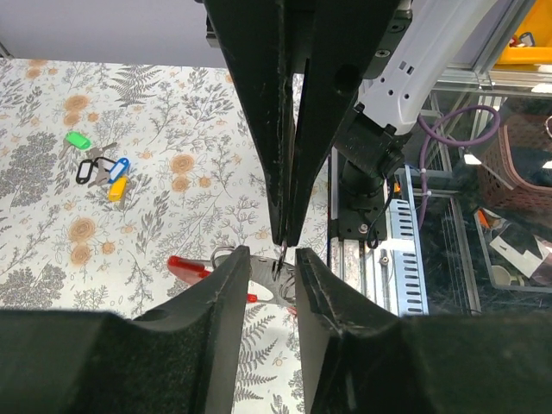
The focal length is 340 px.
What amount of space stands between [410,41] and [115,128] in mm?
500

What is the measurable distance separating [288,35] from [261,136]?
0.109 feet

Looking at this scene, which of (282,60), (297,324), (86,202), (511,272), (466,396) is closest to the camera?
(466,396)

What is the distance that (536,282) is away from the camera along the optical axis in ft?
1.52

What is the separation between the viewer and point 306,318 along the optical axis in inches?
3.85

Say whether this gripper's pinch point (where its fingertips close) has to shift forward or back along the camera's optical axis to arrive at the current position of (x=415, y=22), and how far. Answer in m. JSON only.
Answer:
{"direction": "forward", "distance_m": 0.197}

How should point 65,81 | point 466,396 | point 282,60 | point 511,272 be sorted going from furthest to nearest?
point 65,81 → point 511,272 → point 282,60 → point 466,396

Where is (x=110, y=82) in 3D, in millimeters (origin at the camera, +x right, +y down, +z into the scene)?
(-332, -257, 659)

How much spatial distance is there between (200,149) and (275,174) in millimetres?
479

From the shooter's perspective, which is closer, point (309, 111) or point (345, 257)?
point (309, 111)

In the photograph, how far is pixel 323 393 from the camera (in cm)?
6.8

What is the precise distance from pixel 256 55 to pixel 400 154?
0.36 meters

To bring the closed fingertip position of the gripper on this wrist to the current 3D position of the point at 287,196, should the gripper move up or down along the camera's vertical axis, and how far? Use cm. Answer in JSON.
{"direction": "up", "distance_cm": 2.5}

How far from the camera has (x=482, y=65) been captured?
2.153 feet

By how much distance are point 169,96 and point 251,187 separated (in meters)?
0.27

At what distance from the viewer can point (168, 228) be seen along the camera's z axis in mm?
501

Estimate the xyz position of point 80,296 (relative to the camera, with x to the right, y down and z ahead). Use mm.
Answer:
(-269, 115, 452)

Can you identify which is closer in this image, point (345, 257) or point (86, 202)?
point (345, 257)

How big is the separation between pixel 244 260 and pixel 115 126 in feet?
1.91

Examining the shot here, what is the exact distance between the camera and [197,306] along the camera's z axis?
0.262 ft

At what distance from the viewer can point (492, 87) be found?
65.5 cm

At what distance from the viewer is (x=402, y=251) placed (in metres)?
0.48

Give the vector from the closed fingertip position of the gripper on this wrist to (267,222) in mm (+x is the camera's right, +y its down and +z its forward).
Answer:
(-12, -2, 357)

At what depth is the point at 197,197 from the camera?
52.7cm

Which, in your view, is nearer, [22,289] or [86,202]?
[22,289]

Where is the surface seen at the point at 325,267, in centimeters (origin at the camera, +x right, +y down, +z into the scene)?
(1.6, 1.9, 11.4)

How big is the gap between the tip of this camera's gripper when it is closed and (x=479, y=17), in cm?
34.2
